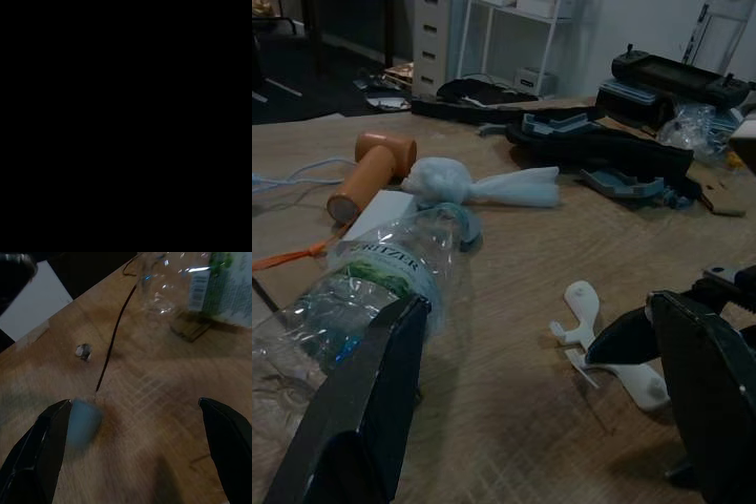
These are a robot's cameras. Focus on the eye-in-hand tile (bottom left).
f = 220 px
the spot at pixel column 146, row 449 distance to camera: 6.3 inches
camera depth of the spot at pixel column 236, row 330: 7.4 inches
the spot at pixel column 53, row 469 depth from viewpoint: 3.2 inches
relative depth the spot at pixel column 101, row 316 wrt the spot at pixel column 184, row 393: 3.8 inches
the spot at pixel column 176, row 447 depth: 6.0 inches
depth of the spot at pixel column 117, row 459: 6.4 inches
